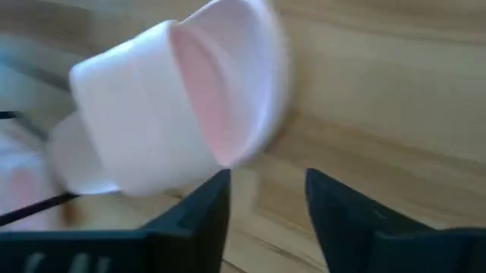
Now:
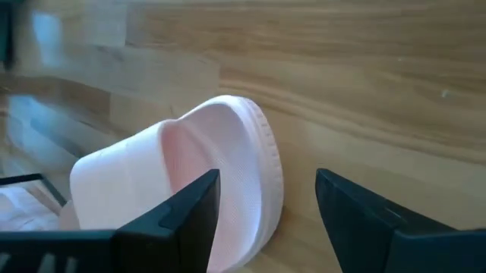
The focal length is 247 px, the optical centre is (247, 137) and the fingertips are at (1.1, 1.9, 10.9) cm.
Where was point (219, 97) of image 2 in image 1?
out of view
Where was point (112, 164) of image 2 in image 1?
[118, 66]
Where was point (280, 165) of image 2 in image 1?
[293, 67]
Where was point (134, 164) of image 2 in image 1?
[145, 67]
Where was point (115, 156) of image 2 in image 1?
[121, 58]
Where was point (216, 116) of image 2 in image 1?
[227, 14]
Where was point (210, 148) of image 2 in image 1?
[219, 56]
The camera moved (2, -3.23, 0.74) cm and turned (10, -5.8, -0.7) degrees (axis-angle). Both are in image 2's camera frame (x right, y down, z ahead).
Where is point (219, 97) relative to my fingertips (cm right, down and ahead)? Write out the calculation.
Same point in image 1: out of view, so can't triangulate
Depth by eye ≈ 13.9 cm
Right of the camera = (x − centre x) × depth ÷ focal length = (219 − 247) × 13.9 ÷ 247 = -1.6 cm
Down from the camera = (y − centre y) × depth ÷ focal length = (97 − 137) × 13.9 ÷ 247 = -2.3 cm
From the fingertips = (right, down, depth) − fingertips = (-1.6, -2.3, 13.9) − (1.1, 1.9, 10.9) = (-2.7, -4.2, 3.0) cm
Would the fingertips close on that exact spot? no
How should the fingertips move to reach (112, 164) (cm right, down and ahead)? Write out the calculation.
Same point in image 1: (118, 66)
Lens distortion: small
Corrected for the turn = (118, 66) rotated by (-10, 5.8, 0.7) degrees = (153, 112)
Disparity in y = 112 − 164 = -52 px
Pixels from centre = 112 − 137 = -25 px
Depth = (focal length × move down − pixels from centre × move ahead) ÷ disparity = (247 × (-3.23) − (-25) × 0.74) ÷ (-52) = (-797.81 − (-18.5)) ÷ (-52) = -779.31 ÷ (-52) = 15.0 cm
Right of the camera = (x − centre x) × depth ÷ focal length = (112 − 247) × 15.0 ÷ 247 = -8.2 cm
Down from the camera = (y − centre y) × depth ÷ focal length = (164 − 137) × 15.0 ÷ 247 = 1.6 cm
From the fingertips = (right, down, depth) − fingertips = (-8.2, 1.6, 15.0) − (1.1, 1.9, 10.9) = (-9.3, -0.3, 4.1) cm
Would the fingertips close on that exact spot? no
